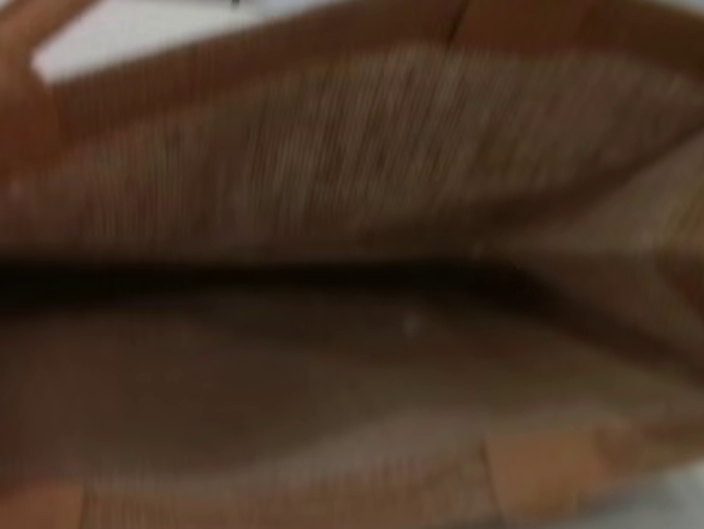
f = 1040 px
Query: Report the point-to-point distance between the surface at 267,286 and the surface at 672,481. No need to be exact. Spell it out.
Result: one hundred seventy-nine millimetres
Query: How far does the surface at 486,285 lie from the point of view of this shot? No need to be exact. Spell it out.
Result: four hundred thirty-nine millimetres
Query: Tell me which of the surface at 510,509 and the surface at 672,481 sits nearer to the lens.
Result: the surface at 510,509
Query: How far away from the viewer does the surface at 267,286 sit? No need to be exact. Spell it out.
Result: four hundred twenty-nine millimetres
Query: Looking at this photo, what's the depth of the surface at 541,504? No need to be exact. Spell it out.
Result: three hundred twenty-one millimetres
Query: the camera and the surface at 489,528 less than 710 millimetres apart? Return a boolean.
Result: true
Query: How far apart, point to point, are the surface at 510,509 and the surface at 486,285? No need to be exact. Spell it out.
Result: one hundred thirty-seven millimetres
